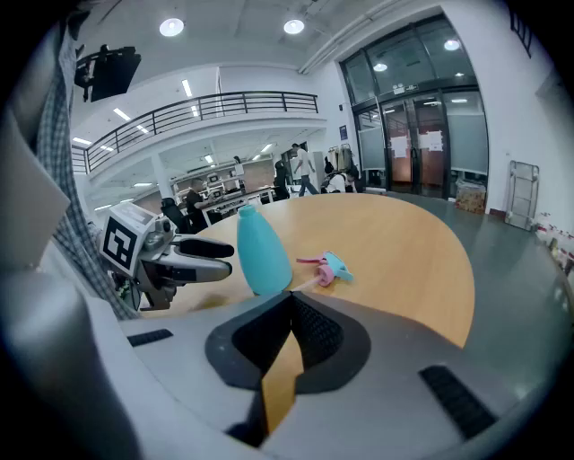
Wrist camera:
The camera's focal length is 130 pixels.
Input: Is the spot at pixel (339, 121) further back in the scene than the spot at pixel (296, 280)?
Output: yes
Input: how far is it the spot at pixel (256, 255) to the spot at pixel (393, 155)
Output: 4.42 m
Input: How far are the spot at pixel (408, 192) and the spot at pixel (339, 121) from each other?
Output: 3.07 m
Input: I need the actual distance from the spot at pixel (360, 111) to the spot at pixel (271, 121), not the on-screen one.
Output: 2.75 m
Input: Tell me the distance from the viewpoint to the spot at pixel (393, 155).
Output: 2.92 m
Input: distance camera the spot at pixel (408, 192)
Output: 2.89 m
